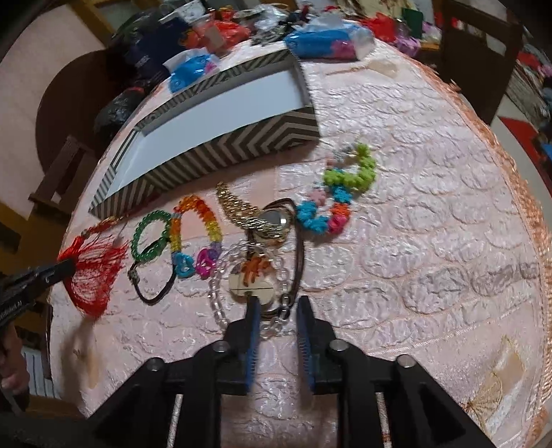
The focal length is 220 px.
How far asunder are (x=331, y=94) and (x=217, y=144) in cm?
14.9

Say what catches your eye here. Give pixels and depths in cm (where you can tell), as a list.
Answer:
- wooden chair [481,57]
- flower bracelet [341,194]
- gold chain [237,204]
- clear bead bracelet [215,298]
- round pendant [251,280]: 13.7 cm

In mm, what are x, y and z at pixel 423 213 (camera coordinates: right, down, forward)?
(96, -9, 122)

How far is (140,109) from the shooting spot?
589 millimetres

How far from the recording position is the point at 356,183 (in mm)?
144

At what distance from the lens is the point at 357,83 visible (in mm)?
222

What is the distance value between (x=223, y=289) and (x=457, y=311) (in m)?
0.152

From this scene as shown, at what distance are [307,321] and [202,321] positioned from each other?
0.084m

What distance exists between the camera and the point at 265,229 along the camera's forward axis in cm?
15.4

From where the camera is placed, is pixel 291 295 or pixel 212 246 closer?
pixel 291 295

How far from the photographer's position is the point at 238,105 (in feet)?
0.898

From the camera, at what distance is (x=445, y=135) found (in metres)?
0.145

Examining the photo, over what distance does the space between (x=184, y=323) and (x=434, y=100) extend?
1.063 ft

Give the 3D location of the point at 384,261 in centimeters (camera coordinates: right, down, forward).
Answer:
(6.4, 2.1, 11.7)

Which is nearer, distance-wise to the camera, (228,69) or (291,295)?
(291,295)

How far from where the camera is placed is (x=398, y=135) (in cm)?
16.1

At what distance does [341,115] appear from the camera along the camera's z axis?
0.195 m

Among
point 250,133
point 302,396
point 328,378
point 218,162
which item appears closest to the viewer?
point 328,378
